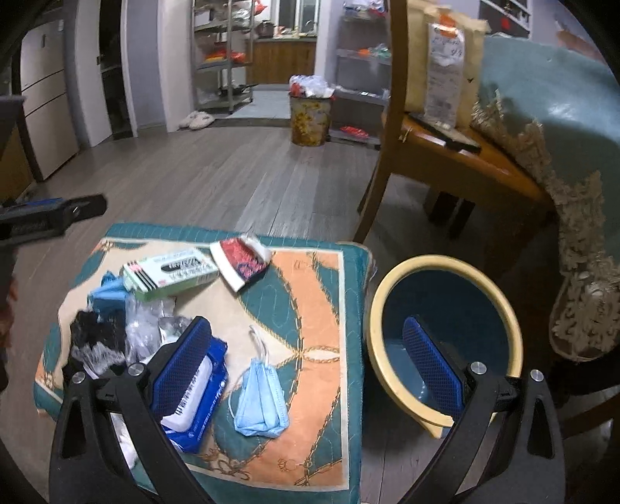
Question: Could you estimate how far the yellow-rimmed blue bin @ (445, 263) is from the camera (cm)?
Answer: 33.6cm

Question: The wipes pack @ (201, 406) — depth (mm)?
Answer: 190mm

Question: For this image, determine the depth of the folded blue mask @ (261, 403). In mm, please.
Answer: 201mm

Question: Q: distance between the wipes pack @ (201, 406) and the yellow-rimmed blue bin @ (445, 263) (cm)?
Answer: 38.7cm

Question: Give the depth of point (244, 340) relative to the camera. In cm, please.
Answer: 27.3cm

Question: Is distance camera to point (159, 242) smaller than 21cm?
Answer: no

